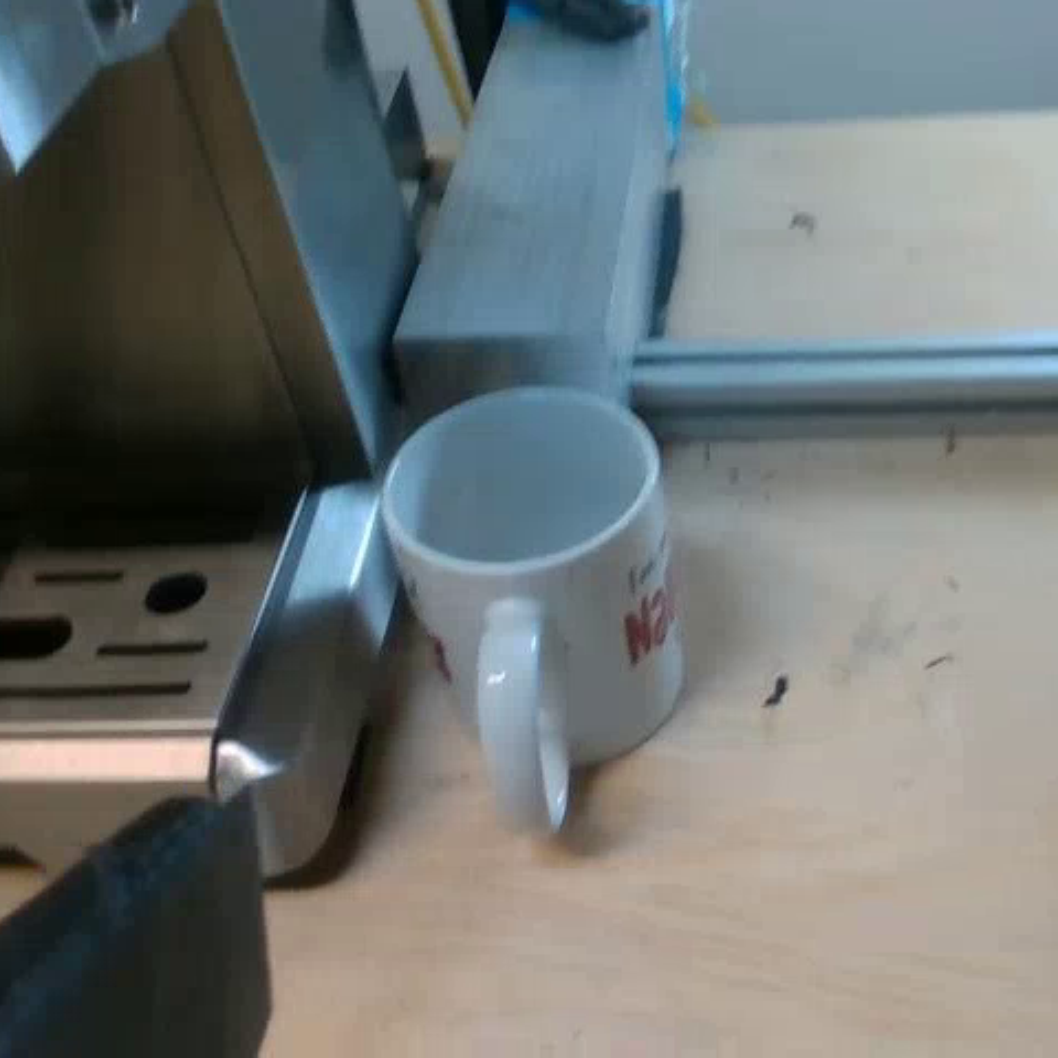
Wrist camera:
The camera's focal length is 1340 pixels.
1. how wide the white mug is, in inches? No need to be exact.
3 in
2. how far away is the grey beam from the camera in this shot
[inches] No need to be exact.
21 in
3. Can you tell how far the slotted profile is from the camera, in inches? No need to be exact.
20 in
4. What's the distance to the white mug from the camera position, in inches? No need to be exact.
14 in
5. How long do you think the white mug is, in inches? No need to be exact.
5 in
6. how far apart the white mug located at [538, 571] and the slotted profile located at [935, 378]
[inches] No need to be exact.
9 in
